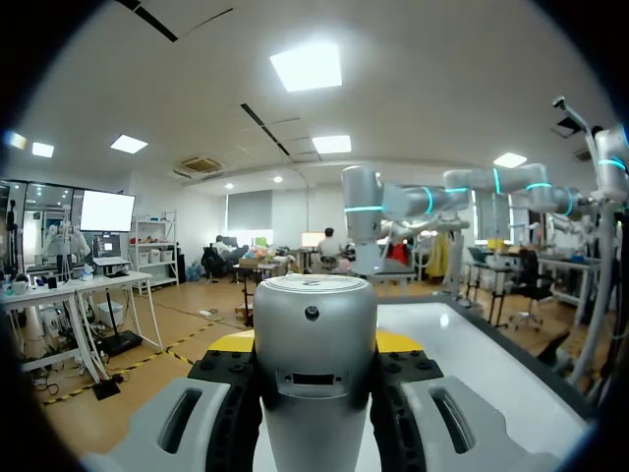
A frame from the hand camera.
[INFO] more distant of the spot at 296,204 / the spot at 192,286: spot at 296,204
[INFO] more distant of the spot at 169,154 / the spot at 192,101: spot at 169,154
[INFO] more distant of the spot at 297,144 / the spot at 170,202: spot at 170,202
[INFO] the spot at 168,348 range from camera (meters): 1.4
